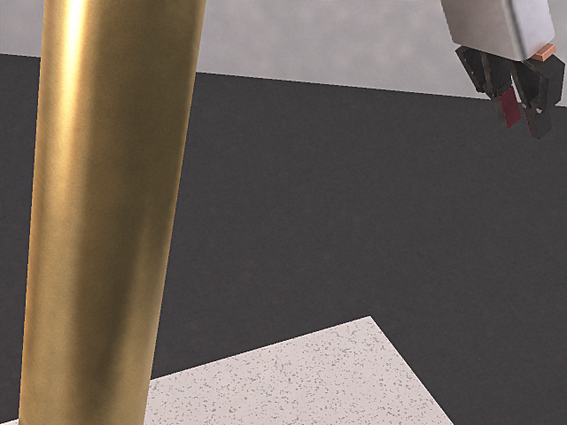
Operator: Depth estimate for point (159, 305), please. Use cm.
Robot: Depth: 54.3 cm.
Operator: Estimate the distance between the camera and point (172, 24). Use cm.
Robot: Approximately 43.8 cm.
Operator: What's the range from the camera to point (477, 102)? Use cm.
Robot: I'd estimate 327.0 cm.
